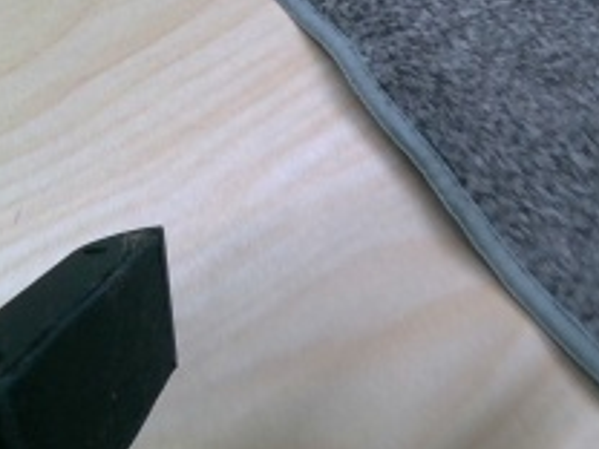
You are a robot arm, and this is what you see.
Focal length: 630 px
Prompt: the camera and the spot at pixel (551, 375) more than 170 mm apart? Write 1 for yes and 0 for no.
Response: 0

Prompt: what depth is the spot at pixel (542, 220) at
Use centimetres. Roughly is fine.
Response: 14 cm

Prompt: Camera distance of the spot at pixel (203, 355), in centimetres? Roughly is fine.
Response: 14 cm

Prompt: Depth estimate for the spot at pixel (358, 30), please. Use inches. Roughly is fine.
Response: 7 in

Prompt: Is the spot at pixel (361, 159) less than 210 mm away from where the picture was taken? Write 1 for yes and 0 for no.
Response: 1

